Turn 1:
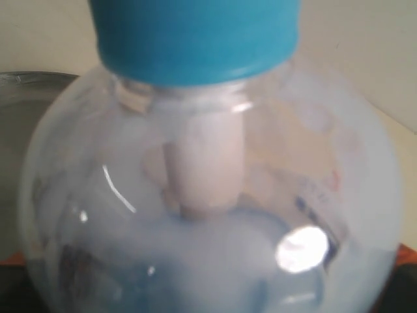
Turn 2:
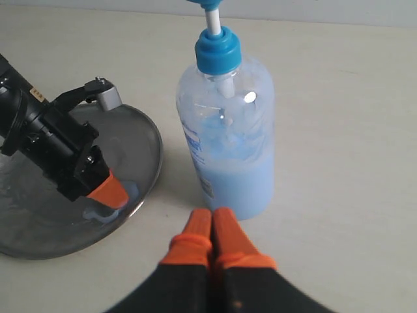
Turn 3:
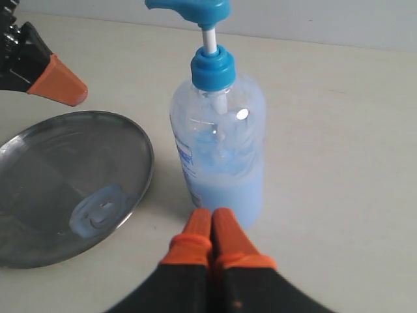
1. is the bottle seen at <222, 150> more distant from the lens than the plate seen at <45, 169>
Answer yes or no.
no
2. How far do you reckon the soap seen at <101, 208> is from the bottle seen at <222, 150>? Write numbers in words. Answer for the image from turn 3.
twenty-three centimetres
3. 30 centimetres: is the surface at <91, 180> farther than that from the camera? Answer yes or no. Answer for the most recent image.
yes
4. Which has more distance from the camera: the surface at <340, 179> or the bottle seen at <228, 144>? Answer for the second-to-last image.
the surface at <340, 179>
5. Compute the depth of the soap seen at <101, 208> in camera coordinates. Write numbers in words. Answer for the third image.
forty-two centimetres
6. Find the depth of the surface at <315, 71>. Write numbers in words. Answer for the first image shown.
forty-seven centimetres
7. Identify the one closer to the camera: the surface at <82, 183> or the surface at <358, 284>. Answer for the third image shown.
the surface at <358, 284>
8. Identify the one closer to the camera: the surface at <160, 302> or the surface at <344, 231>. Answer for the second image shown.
the surface at <160, 302>
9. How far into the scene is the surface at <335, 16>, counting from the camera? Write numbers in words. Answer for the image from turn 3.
fifty-eight centimetres
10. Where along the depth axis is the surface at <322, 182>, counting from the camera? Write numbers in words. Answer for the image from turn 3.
forty-two centimetres
